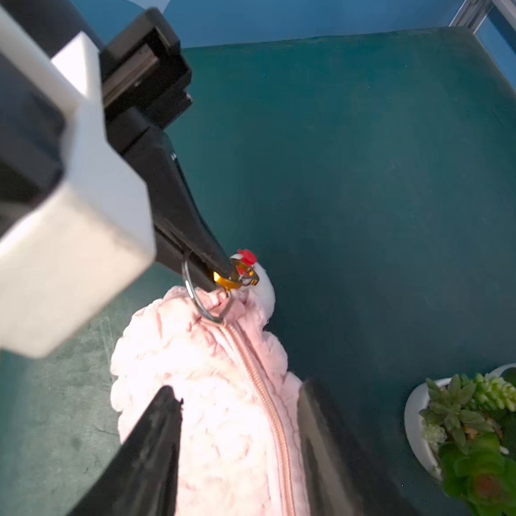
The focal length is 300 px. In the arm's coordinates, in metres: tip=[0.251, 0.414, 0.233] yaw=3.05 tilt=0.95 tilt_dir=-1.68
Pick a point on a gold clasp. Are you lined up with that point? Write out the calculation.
Gold clasp: at (225, 281)
Where the gripper would land if it went straight down: (230, 408)
Error right in the image ~ -0.006 m
Error up in the image ~ 0.060 m
Image right, in the arm's axes = (cos(yaw), sin(yaw)) = (cos(3.05), sin(3.05)) = (-0.996, 0.091)
Image up, in the arm's axes = (-sin(yaw), cos(yaw)) = (-0.091, -0.996)
Move = error right * image right + error up * image up = -0.006 * (-0.996, 0.091) + 0.060 * (-0.091, -0.996) = (0.001, -0.060) m
Goal = tip + move = (0.251, 0.414) + (0.001, -0.060) = (0.252, 0.354) m
Distance to move = sqrt(0.001**2 + (-0.060)**2) = 0.060 m
Lined up (within 0.02 m)? 0.060 >= 0.02, so no
